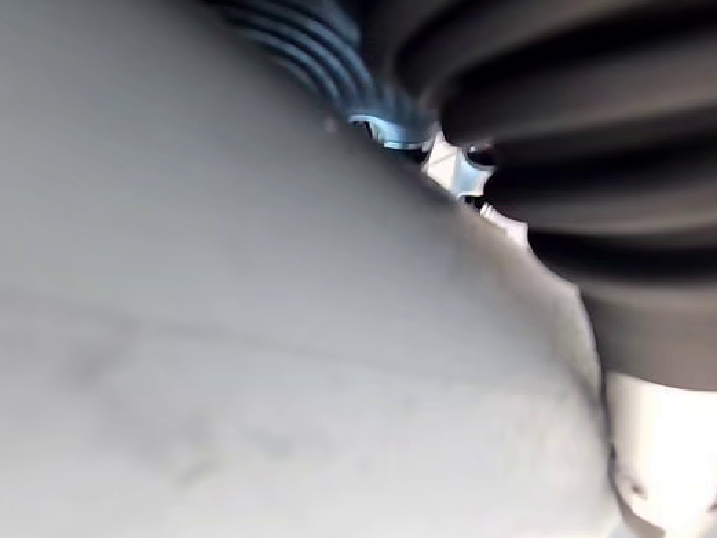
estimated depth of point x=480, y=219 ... 7 cm
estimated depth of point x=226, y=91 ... 7 cm
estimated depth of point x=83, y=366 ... 5 cm
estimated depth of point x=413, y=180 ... 7 cm
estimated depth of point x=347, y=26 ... 9 cm
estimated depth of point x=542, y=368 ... 8 cm
